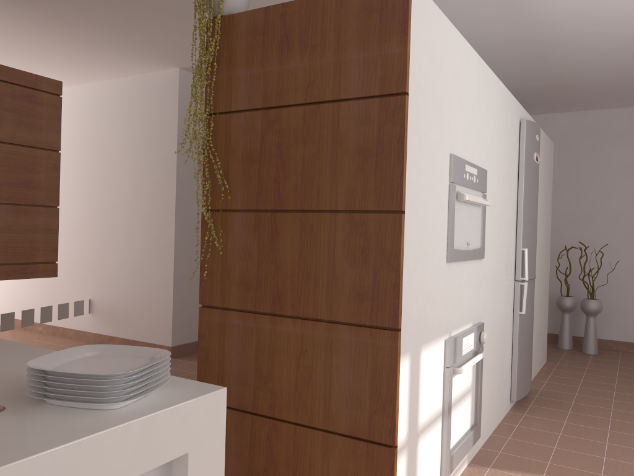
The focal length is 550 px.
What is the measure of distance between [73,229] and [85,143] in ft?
2.78

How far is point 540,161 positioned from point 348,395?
315cm

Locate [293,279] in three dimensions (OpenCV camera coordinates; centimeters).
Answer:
(-9, 16, 208)

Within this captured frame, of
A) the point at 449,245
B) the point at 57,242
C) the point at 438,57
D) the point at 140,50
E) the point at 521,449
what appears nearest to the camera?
the point at 438,57

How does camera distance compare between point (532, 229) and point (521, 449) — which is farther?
point (532, 229)

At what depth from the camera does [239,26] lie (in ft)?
7.27

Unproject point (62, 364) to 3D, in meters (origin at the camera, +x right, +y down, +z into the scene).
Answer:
(-0.49, 0.24, 1.05)

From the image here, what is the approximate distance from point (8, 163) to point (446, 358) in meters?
2.59

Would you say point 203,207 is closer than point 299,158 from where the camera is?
No

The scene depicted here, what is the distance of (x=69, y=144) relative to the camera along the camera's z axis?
215 inches

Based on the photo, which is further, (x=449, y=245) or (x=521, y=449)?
(x=521, y=449)

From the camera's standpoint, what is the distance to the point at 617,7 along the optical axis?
10.6 ft

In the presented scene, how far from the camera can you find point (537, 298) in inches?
176

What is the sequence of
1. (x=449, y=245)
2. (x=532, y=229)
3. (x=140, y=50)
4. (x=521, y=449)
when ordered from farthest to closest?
(x=140, y=50) > (x=532, y=229) > (x=521, y=449) > (x=449, y=245)

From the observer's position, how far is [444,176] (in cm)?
224

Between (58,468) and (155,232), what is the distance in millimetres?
4198

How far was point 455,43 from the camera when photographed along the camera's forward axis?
2.31m

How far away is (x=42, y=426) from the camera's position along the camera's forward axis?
878 millimetres

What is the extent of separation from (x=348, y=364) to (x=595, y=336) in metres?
4.40

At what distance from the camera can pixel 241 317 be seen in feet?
7.21

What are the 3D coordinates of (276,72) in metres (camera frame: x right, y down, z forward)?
(-0.16, -0.64, 2.12)

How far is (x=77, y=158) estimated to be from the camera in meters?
5.40

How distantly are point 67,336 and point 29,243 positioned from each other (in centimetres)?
253
